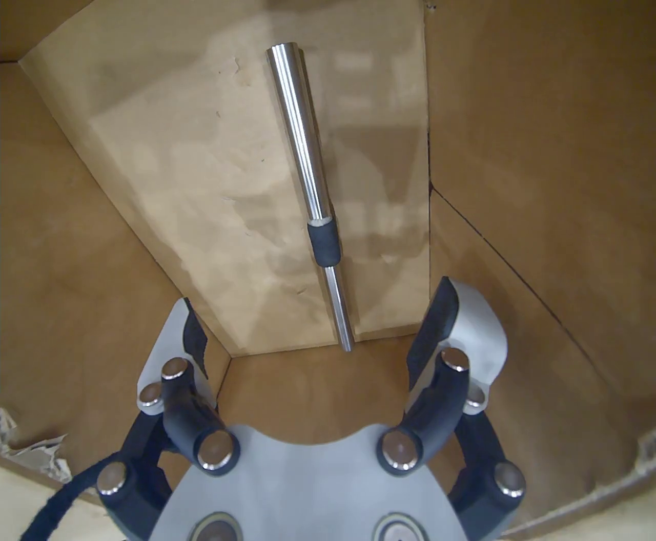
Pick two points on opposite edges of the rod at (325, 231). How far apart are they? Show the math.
Actual size ~ 22.9 cm
Opposite edges: (282, 43), (352, 348)
Size in pixels = sqrt((352 - 282)**2 + (348 - 43)**2) = 313 px
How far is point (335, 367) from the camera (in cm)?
24.2
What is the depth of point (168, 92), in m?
0.133
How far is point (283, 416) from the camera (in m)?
0.218
